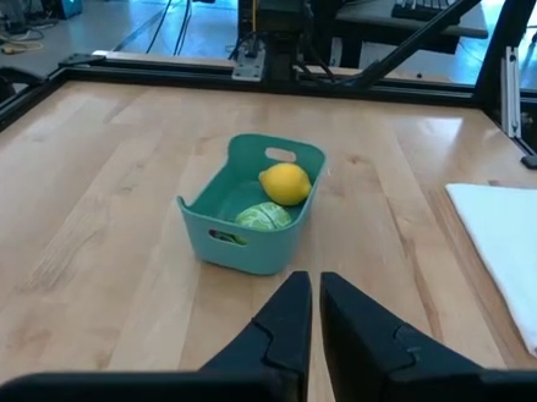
Ignore everything else; how wide is the yellow lemon at (285,182)?
42 millimetres

What is the true 3D distance from the light green round fruit at (263,218) to the teal tupperware at (247,249)?
34 millimetres

So which is further, the light green round fruit at (263,218) or the yellow lemon at (285,182)?
the yellow lemon

